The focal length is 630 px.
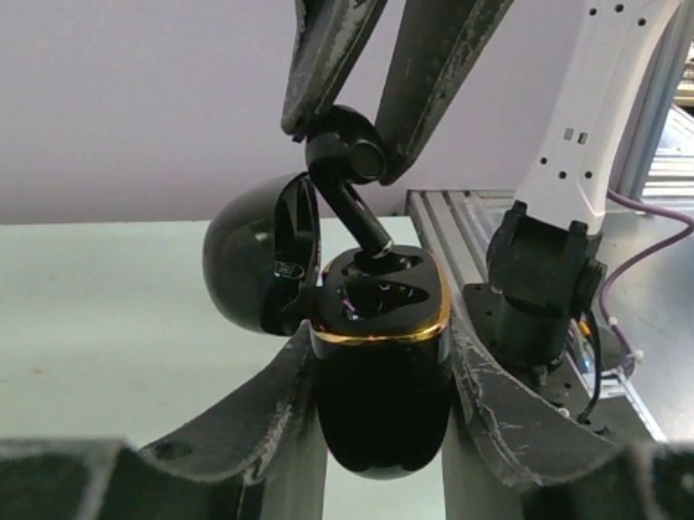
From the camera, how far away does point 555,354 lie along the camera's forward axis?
52.7 centimetres

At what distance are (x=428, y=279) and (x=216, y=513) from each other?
83 mm

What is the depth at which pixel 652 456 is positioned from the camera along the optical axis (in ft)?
0.105

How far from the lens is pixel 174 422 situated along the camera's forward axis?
49.7cm

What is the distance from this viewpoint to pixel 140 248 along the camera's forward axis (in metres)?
0.692

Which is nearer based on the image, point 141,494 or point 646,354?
point 141,494

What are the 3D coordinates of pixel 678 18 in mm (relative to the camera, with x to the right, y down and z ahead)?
(392, -287, 711)

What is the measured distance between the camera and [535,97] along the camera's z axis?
29.98 inches

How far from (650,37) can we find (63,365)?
51.6cm

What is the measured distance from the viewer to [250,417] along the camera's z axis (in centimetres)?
8.5

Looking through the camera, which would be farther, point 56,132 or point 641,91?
point 641,91

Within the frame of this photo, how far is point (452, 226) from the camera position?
0.749m

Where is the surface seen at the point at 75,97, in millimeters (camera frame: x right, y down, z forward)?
(-291, -176, 702)

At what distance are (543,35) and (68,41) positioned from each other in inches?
20.40

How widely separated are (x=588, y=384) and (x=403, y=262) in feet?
1.552

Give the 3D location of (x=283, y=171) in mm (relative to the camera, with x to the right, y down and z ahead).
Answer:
(-76, -108, 776)

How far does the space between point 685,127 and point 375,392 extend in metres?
1.154

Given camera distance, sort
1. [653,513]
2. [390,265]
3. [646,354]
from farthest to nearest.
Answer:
[646,354], [390,265], [653,513]

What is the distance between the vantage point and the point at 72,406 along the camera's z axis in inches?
20.01

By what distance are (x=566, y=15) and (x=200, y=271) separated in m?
0.500

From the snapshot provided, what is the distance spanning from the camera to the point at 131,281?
0.645 m

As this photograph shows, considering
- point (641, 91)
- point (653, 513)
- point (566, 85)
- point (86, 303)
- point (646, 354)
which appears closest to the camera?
point (653, 513)

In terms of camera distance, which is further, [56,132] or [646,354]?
[56,132]
